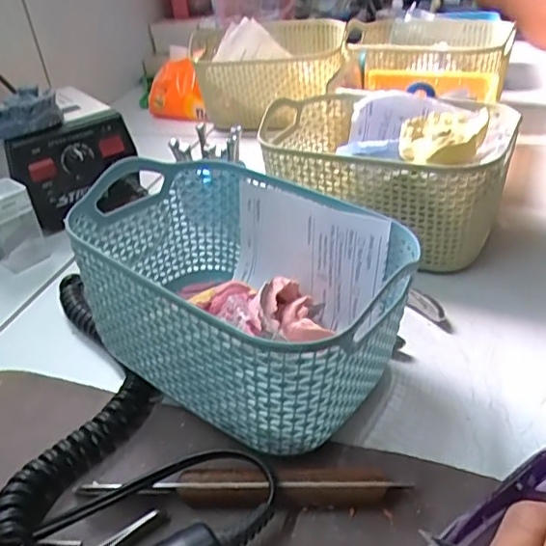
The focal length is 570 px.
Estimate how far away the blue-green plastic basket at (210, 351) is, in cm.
30.5
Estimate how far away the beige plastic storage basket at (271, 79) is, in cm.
64.6
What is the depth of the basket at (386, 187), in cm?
42.1
